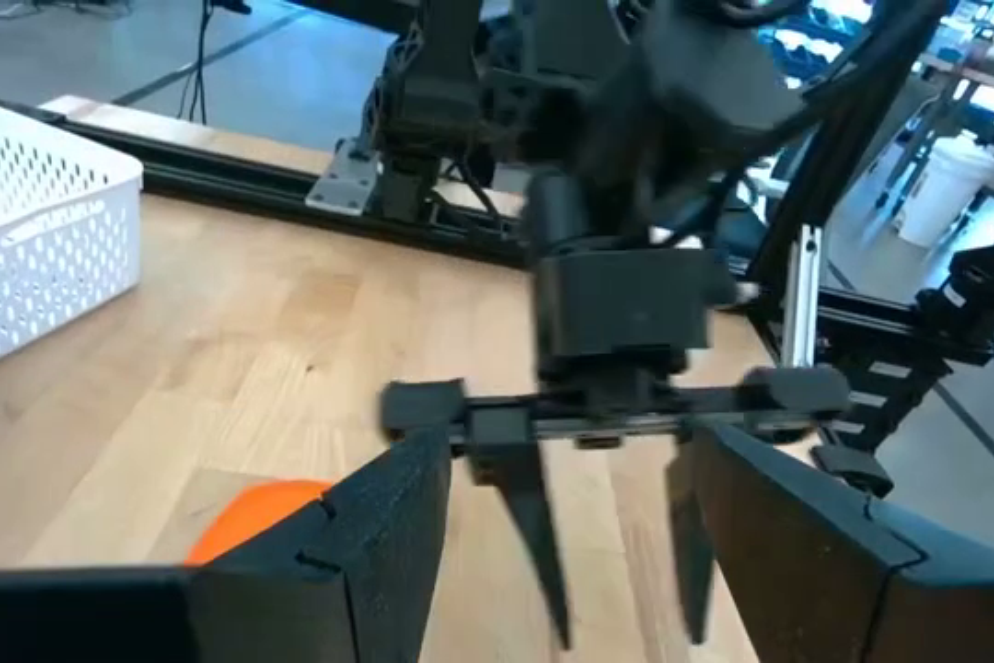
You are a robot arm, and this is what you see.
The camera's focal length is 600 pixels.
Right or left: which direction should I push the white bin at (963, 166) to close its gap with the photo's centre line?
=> Left
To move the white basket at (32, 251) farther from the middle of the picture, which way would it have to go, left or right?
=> Left
